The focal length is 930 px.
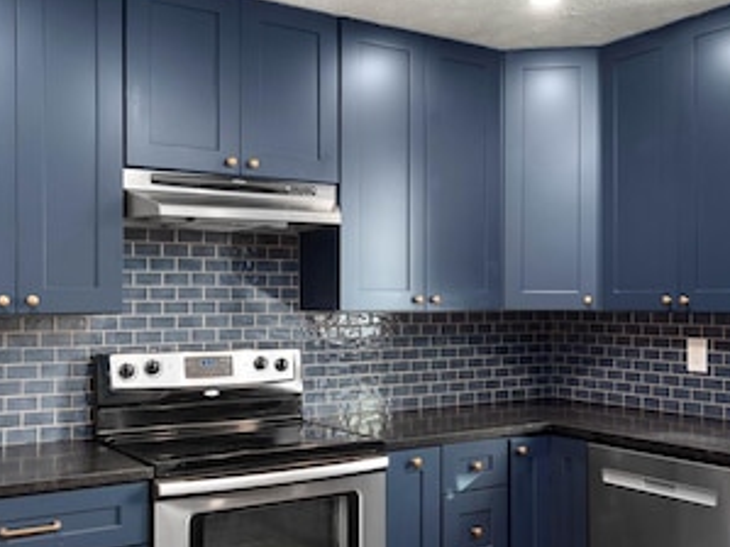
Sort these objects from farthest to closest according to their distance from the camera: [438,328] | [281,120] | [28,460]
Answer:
[438,328] > [281,120] > [28,460]

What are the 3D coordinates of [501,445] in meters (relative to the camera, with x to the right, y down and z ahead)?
(0.51, 0.64, 3.40)

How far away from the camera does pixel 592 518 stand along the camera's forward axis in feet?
10.8

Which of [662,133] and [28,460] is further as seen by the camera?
[662,133]

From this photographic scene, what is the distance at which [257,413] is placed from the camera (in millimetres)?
3380

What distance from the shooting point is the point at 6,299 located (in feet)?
9.07

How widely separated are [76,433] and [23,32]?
124cm

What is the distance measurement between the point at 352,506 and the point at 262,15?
1.67m

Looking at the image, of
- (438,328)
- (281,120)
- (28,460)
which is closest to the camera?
(28,460)

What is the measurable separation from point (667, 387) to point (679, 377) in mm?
78

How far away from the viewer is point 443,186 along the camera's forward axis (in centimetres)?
367

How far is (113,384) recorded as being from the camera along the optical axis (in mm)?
3080

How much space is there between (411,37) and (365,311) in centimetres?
104

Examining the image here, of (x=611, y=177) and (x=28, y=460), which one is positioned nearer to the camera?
(x=28, y=460)

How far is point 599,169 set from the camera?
3788 millimetres

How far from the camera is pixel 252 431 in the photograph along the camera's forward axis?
3.20 metres

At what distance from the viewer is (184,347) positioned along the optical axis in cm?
335

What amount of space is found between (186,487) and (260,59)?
148 centimetres

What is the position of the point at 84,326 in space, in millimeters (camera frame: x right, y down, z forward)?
(-935, 184, 3169)

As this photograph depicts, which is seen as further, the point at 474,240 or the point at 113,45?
the point at 474,240

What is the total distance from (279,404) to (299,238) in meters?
0.65

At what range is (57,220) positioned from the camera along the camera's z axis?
2.86m

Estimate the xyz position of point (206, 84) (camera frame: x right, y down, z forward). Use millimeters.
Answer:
(-508, -599, 3153)
